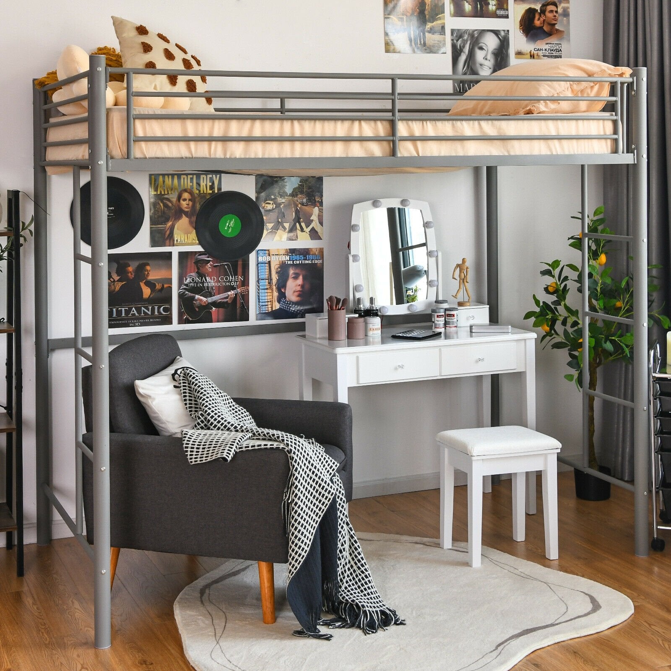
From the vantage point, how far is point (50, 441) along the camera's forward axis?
376 centimetres

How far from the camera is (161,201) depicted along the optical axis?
3830 mm

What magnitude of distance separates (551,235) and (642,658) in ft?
7.95

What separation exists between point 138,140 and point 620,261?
2.72 m

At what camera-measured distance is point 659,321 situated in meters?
4.20

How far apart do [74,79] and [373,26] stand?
1751 millimetres

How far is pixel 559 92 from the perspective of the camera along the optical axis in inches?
126

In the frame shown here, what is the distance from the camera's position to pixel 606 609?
3.00 metres

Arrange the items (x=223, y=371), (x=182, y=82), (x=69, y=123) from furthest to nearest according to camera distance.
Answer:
(x=223, y=371), (x=182, y=82), (x=69, y=123)

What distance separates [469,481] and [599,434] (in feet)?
5.40

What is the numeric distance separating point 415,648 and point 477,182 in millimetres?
2445

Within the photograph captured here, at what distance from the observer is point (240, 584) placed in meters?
3.27

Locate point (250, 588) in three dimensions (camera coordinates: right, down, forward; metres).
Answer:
(-0.31, 0.93, 3.24)

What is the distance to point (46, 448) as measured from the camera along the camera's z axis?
369 cm

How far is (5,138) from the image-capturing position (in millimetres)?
3551

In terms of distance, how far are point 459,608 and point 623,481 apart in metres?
1.37

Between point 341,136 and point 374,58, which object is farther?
point 374,58

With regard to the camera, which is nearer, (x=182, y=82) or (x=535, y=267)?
(x=182, y=82)

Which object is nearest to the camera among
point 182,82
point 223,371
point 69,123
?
point 69,123

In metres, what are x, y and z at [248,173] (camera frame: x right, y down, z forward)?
(-0.39, -0.72, 3.88)

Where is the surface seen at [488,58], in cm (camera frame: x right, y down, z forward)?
(75, -136, 430)

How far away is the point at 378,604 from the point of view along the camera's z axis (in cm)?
298

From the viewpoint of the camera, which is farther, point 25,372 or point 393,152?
point 25,372
